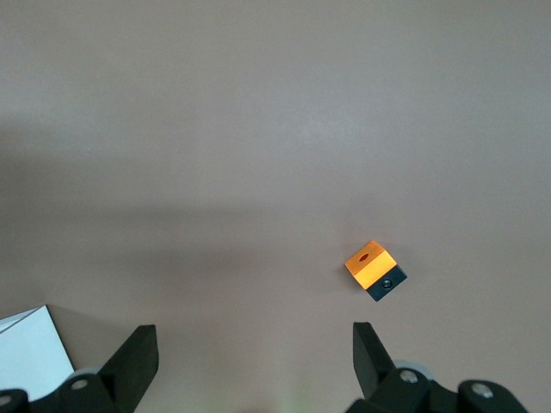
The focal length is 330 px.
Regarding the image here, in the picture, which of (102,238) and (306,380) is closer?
(102,238)

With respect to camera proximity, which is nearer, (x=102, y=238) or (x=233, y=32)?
(x=233, y=32)

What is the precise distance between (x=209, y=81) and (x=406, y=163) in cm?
38.8

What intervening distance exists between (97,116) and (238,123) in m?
0.253

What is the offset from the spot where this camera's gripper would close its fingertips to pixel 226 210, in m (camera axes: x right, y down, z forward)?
(-0.084, -0.055, 0.461)

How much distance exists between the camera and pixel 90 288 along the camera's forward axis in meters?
0.642

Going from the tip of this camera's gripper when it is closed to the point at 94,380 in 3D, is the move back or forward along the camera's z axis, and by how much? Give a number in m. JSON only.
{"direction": "back", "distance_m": 0.057}

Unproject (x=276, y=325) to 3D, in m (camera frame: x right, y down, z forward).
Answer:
(-0.002, 0.235, 0.662)

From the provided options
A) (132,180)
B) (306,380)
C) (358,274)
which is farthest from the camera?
(306,380)

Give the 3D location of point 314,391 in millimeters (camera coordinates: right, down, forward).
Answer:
(77, 381, 687)

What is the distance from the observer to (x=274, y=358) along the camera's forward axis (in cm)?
67.4

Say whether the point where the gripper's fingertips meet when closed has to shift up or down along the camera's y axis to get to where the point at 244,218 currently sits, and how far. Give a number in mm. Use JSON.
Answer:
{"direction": "up", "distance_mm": 39}

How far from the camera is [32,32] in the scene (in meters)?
0.573

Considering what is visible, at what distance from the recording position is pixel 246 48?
0.582m

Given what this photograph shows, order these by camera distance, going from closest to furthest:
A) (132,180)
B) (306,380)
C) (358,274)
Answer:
(358,274), (132,180), (306,380)

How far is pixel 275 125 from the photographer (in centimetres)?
60.3

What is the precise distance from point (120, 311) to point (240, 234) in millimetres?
283

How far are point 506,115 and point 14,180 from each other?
3.002 ft

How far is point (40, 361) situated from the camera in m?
0.586

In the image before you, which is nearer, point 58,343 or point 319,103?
point 319,103

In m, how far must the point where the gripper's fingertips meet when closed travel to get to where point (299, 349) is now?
0.559

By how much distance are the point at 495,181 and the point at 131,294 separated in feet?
2.397

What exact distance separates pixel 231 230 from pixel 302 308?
0.689 feet

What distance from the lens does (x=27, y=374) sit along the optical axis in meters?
0.553

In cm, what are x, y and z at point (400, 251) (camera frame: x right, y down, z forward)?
(23.8, 8.5, 64.2)

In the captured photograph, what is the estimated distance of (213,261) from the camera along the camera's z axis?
0.639 meters

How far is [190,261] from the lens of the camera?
2.092ft
